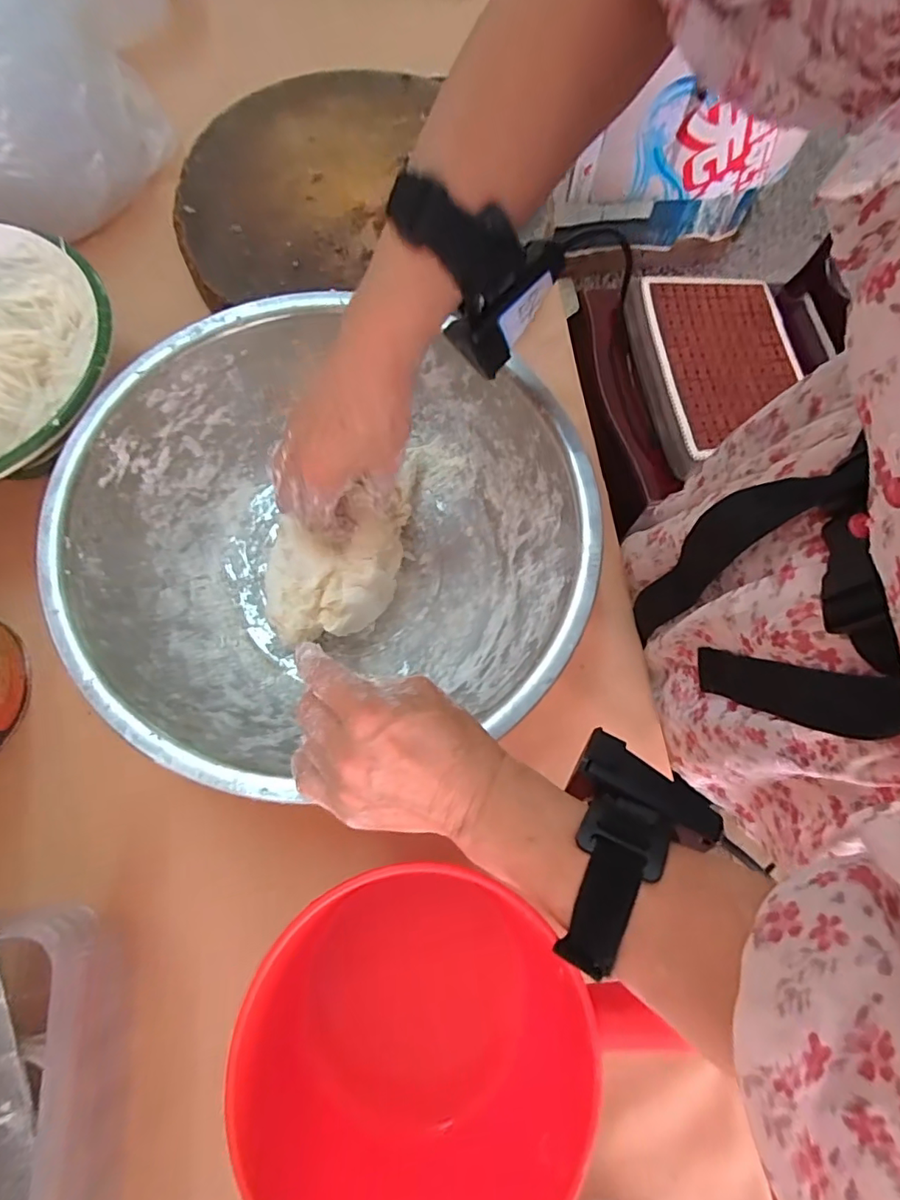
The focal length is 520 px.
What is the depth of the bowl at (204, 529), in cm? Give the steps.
Opposite edges: (36, 544), (605, 544)
Physical size: about 41.5 cm
Apparent size = 605 - 36 = 569 px
Distance from the camera = focal length * physical size / apparent size = 520 * 41.5 / 569 = 37.9 cm
